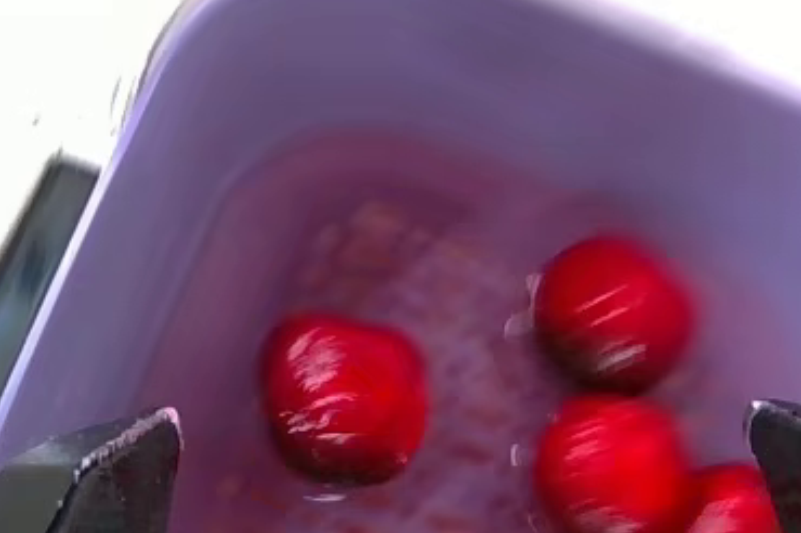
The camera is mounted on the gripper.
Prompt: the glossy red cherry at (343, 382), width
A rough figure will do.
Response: About 3cm

